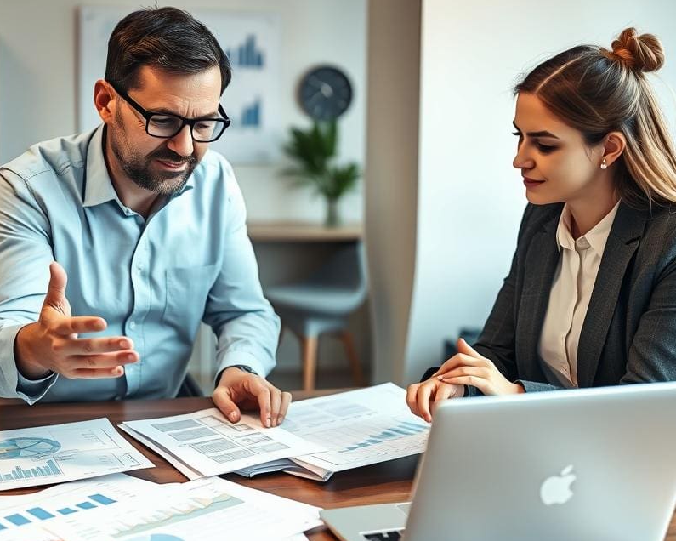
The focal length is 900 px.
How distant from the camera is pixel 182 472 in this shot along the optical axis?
125 centimetres

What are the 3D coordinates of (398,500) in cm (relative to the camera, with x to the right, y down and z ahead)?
(8, 31, 119)

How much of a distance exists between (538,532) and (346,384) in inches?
162

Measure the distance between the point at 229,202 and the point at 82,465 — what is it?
87 centimetres

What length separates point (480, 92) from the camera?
2.77m

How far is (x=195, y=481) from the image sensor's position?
1.22 m

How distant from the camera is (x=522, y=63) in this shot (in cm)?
276

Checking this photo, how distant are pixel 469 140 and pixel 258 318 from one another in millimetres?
1127

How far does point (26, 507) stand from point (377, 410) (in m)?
0.66

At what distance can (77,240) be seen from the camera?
1787 millimetres

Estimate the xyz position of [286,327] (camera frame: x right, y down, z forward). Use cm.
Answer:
(-27, 30, 461)

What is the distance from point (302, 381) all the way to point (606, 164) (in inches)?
141

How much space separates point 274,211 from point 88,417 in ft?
12.3

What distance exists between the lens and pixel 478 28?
273 cm

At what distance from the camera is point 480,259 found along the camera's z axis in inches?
112

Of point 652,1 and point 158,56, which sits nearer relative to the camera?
point 158,56

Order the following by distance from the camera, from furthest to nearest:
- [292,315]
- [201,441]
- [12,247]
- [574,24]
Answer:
[292,315] → [574,24] → [12,247] → [201,441]

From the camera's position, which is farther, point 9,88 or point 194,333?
point 9,88

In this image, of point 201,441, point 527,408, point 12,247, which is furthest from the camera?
point 12,247

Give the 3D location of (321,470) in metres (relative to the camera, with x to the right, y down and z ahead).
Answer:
(-0.02, 0.28, 1.25)

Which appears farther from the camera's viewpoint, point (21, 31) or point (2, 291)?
point (21, 31)

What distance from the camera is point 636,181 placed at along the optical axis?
1.63 metres

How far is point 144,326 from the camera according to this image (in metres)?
1.89
